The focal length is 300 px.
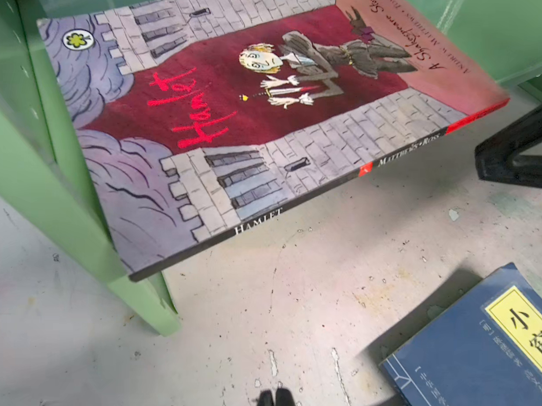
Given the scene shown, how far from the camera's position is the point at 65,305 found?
0.720ft

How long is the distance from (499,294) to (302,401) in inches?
6.37

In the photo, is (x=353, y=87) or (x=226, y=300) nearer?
(x=353, y=87)

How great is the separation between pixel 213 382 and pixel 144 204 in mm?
142

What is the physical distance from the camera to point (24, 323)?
0.693 feet

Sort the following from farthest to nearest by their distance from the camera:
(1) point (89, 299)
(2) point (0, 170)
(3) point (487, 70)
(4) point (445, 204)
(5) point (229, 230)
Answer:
(4) point (445, 204)
(1) point (89, 299)
(3) point (487, 70)
(5) point (229, 230)
(2) point (0, 170)

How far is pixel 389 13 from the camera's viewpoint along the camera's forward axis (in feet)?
0.616

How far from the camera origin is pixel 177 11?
16.5 cm

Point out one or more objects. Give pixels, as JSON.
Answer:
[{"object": "shelf", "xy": [503, 3]}]

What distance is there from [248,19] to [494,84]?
0.440 feet

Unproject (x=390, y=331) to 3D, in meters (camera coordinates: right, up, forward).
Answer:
(0.091, -0.093, 0.218)

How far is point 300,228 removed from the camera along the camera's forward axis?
0.264 meters

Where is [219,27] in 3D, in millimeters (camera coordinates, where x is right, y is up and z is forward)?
(-27, 86, 166)

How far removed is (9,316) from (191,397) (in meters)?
0.148

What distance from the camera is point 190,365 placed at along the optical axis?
200 millimetres

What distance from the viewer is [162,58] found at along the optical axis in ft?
0.495

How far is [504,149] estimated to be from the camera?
0.135 m

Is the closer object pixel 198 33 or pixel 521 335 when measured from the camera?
pixel 198 33
